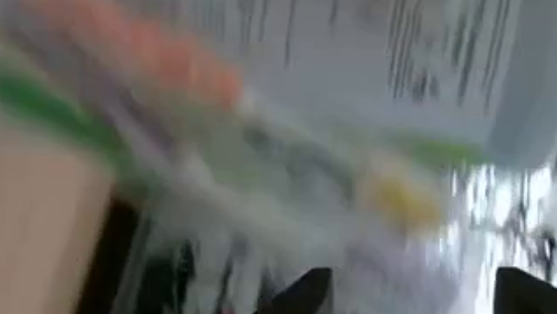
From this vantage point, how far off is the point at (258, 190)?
It's about 12.5 cm away.
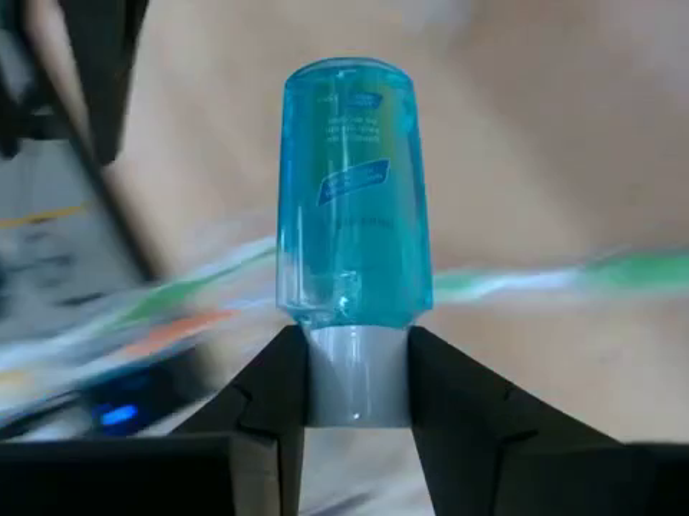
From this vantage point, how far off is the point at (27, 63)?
It's about 42.2 cm away.
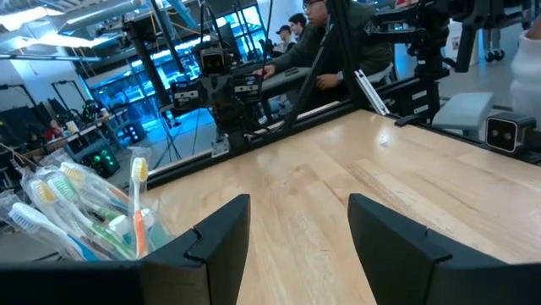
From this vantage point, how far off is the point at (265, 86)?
It's about 133.6 cm away.
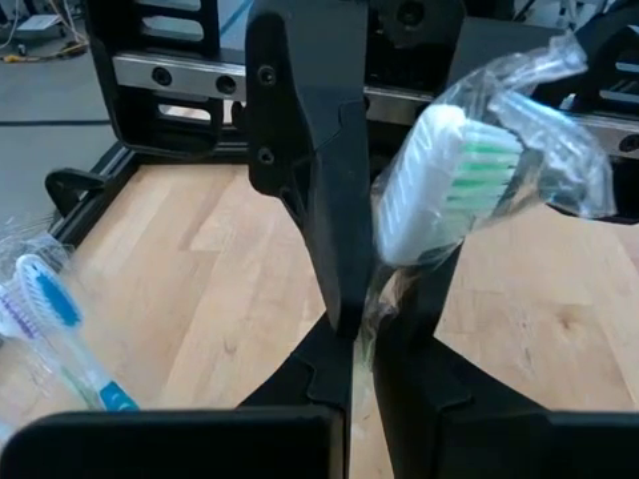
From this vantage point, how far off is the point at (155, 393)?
It's about 31.4 cm away.
